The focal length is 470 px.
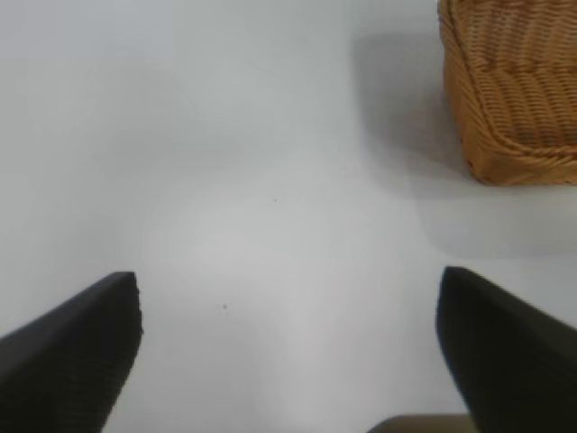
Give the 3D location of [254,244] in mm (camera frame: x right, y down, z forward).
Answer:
(-32, 34, 385)

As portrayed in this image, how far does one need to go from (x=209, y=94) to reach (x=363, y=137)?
158 mm

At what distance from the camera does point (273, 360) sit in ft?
1.114

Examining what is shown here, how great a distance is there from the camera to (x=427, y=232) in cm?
39.7

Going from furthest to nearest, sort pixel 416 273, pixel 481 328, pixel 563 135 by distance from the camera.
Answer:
pixel 563 135 → pixel 416 273 → pixel 481 328

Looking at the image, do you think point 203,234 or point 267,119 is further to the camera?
point 267,119

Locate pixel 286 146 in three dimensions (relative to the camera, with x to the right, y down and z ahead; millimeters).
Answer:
(-7, -54, 435)

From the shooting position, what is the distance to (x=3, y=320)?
13.67 inches

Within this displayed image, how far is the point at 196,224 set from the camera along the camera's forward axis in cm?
39.2

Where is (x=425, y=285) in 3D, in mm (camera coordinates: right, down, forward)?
(105, 65, 373)

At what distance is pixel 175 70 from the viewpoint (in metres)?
0.476

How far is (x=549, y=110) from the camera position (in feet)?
1.470

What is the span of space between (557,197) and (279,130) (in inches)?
10.15

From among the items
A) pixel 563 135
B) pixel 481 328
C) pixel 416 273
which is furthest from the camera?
pixel 563 135

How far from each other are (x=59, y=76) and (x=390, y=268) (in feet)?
1.217

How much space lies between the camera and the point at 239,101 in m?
0.460

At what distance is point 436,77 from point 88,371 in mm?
464

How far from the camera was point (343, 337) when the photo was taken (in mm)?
350

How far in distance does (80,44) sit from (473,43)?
0.400 metres

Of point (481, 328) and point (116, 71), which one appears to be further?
point (116, 71)

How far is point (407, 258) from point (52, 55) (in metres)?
0.404

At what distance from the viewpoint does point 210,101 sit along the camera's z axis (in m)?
0.458
